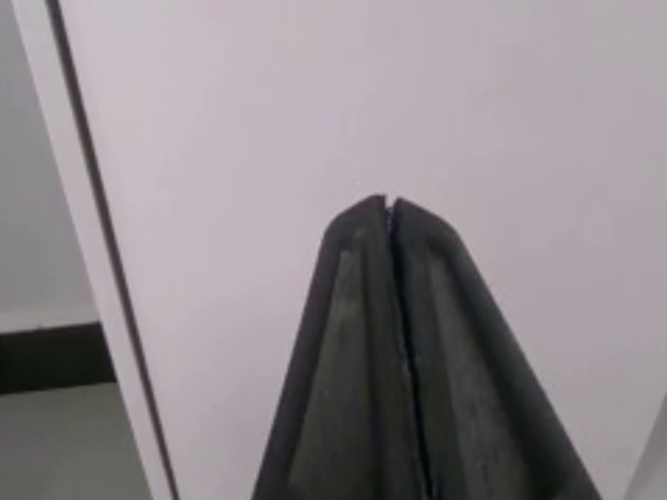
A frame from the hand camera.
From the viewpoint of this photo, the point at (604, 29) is 310 millimetres away.
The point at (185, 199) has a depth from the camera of 334 millimetres.
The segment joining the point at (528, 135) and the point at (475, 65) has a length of 40 millimetres.
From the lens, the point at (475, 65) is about 312 millimetres away.
